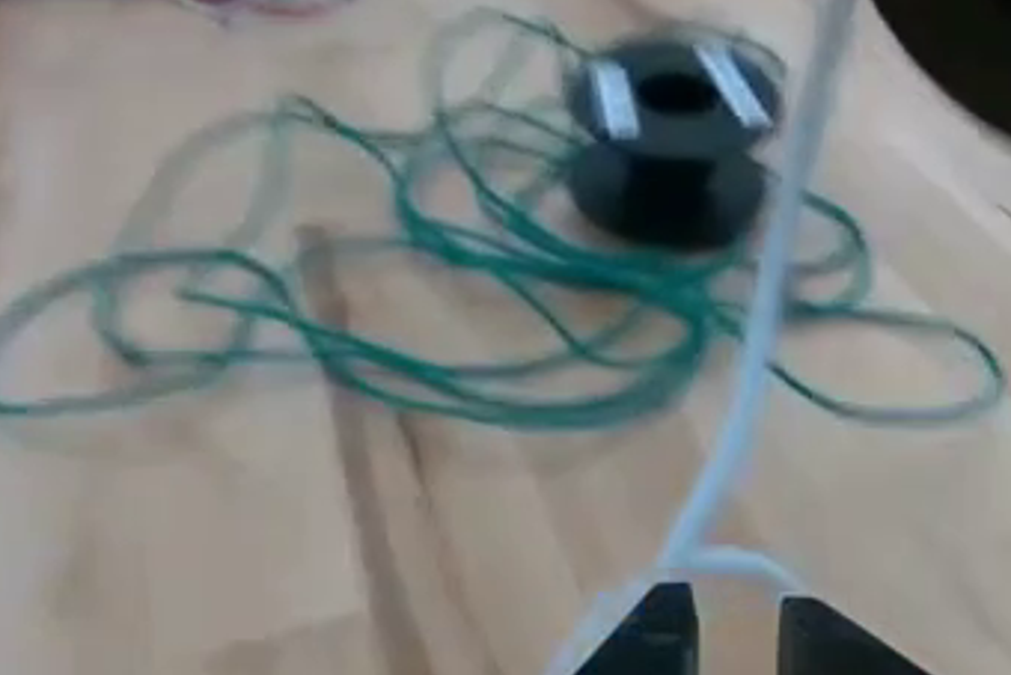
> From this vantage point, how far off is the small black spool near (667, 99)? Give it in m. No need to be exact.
approx. 0.31 metres
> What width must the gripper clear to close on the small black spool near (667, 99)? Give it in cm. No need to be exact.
approx. 5 centimetres
